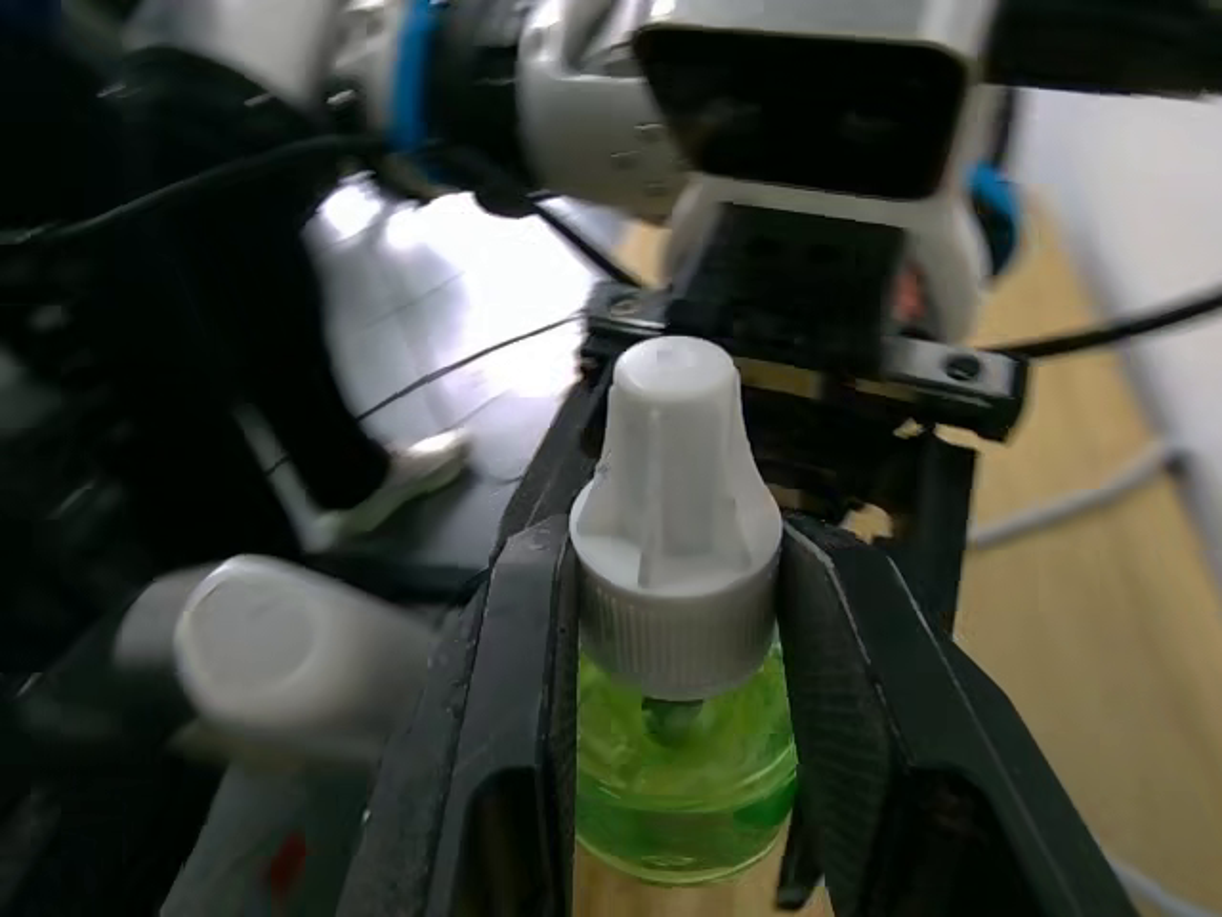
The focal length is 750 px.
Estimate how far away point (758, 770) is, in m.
0.109
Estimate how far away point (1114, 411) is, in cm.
36.9
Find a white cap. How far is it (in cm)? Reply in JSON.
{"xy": [673, 514], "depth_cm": 8.5}
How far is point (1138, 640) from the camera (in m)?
0.286
